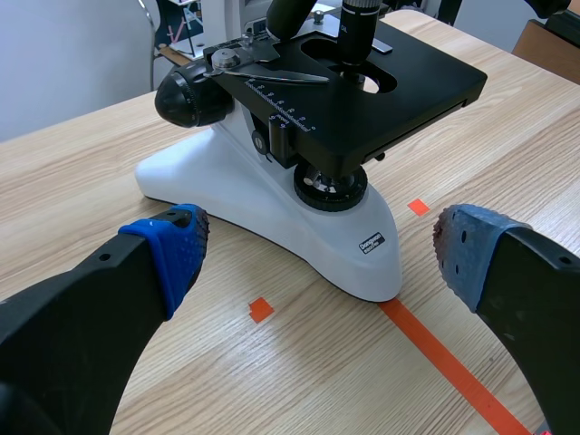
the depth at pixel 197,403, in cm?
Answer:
roughly 27.6 cm
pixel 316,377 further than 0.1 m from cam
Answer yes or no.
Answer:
yes
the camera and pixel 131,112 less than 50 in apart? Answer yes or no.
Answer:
yes
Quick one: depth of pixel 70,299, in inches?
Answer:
roughly 2.8 in
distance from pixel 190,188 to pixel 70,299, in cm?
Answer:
roughly 30.0 cm
